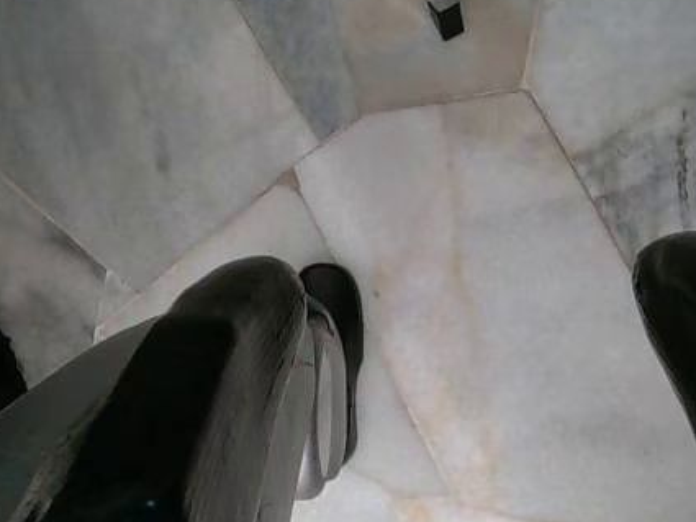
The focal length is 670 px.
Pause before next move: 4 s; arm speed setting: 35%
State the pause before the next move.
4 s
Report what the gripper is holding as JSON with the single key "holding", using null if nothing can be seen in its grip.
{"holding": null}
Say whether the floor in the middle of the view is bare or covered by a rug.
The floor there is bare, with no rug over it.
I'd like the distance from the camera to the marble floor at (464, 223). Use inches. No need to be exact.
24 inches
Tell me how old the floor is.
The photo can't show how old the floor is.
